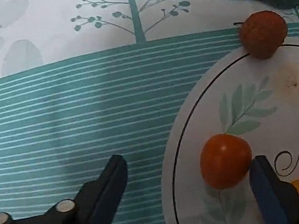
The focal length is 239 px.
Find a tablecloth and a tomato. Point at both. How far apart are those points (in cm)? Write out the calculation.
Tablecloth: pixel (31, 108), depth ~ 13.0 cm
Tomato: pixel (225, 160), depth ~ 11.6 cm
Offset in the image plane ~ 12.1 cm
Depth offset = 13.0 - 11.6 = 1.4 cm
Distance = sqrt(offset in the image plane**2 + depth offset**2) = sqrt(12.1**2 + 1.4**2) = 12.2 cm
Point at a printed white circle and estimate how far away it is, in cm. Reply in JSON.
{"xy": [264, 108], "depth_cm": 14.9}
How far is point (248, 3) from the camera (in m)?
0.168
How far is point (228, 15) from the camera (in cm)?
16.2
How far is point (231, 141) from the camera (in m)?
0.120
